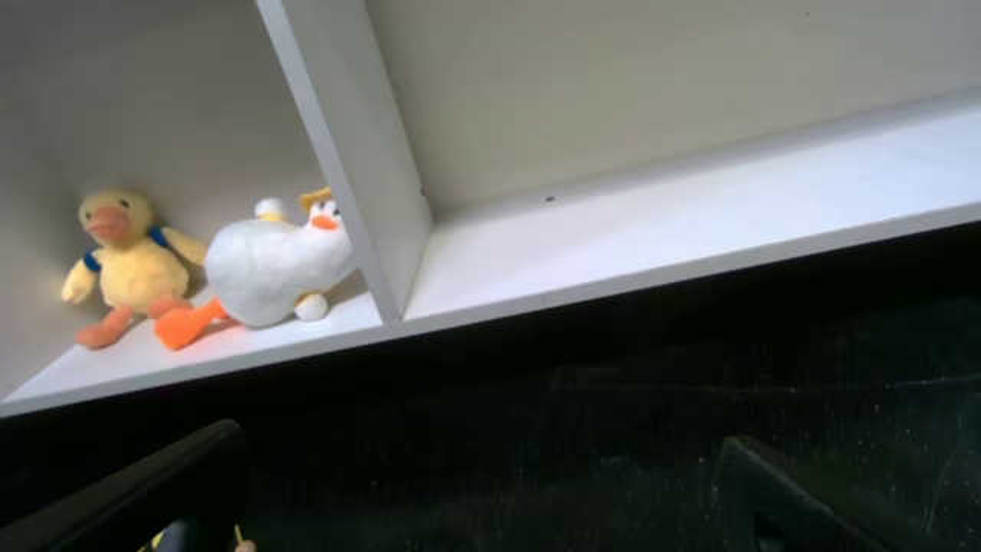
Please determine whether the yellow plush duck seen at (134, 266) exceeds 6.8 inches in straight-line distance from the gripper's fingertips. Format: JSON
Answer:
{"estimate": true}
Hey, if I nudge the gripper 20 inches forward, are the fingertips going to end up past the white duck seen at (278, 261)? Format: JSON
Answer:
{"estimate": true}
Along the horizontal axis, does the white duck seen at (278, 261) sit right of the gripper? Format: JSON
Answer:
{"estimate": false}
